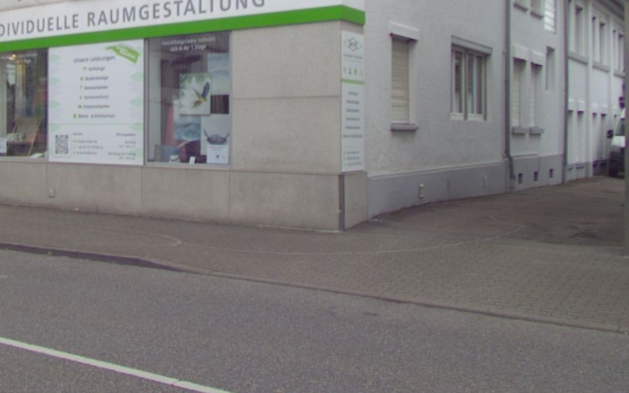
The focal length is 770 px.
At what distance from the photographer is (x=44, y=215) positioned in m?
13.1

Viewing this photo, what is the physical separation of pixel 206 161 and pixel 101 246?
4131mm

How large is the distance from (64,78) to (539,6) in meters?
13.9

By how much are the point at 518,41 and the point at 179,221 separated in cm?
1117

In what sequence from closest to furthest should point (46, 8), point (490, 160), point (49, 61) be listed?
point (46, 8)
point (49, 61)
point (490, 160)

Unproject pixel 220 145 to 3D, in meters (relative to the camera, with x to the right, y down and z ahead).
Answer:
(-1.50, -0.78, 12.37)

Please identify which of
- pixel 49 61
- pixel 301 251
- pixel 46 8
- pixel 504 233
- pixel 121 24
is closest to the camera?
pixel 301 251

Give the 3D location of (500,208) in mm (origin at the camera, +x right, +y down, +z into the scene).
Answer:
(3205, 167, 14935)

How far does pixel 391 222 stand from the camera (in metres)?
12.2

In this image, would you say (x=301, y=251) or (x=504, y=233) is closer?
(x=301, y=251)

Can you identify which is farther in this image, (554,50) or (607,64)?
(607,64)

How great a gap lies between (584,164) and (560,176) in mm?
4175

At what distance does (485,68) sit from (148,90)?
865 cm

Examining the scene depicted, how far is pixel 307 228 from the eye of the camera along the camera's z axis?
459 inches

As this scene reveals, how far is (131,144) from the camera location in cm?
1307

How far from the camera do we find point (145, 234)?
1105cm

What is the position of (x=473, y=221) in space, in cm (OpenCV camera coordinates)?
(227, 34, 1234)

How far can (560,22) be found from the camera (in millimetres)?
24418

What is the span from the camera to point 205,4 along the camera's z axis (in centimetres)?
1215

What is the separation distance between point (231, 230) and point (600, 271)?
192 inches

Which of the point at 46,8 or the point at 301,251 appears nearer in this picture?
the point at 301,251

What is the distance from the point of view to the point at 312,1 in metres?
11.4

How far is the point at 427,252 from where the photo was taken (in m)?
9.99
